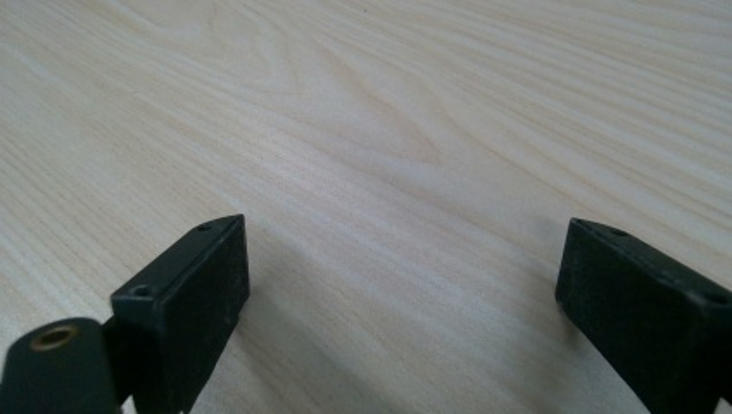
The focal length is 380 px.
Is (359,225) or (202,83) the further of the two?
(202,83)

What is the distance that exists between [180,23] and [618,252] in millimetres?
174

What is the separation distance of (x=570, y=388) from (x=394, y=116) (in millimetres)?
95

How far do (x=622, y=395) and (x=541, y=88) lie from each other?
0.334 ft

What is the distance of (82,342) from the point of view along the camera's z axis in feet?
0.172

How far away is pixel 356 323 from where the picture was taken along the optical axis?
0.323 feet

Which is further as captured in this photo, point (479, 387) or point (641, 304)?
point (479, 387)

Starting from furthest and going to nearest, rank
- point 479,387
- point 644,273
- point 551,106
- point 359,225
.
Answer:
1. point 551,106
2. point 359,225
3. point 479,387
4. point 644,273

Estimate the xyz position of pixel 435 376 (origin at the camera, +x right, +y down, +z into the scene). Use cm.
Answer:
(1.7, 4.2, 9.2)

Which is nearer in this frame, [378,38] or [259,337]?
[259,337]

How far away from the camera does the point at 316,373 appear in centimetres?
9.3

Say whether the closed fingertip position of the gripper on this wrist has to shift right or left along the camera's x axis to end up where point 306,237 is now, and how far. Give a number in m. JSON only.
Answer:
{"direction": "left", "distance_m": 0.026}

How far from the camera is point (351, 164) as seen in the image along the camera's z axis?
0.401 ft

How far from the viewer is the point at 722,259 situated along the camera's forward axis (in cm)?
10.7

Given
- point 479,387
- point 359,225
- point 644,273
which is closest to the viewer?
point 644,273

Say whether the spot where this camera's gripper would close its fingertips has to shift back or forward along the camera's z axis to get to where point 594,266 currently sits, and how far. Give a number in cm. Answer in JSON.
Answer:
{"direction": "back", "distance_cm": 3.7}

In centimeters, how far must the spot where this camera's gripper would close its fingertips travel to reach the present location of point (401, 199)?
1.0

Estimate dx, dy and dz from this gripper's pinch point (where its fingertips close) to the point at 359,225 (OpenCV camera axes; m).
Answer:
(-0.010, -0.001, 0.000)

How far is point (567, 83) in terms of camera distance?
5.49 inches

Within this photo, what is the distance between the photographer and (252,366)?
9.3 cm

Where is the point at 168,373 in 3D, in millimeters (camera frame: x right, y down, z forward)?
(-30, 25, 57)

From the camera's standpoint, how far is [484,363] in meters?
0.094

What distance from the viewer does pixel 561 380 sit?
0.092 m

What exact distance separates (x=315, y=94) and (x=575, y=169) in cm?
9.3

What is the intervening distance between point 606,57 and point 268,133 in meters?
0.133

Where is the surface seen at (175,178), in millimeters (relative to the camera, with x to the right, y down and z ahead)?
(-61, -9, 120)

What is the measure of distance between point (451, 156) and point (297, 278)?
0.063 meters
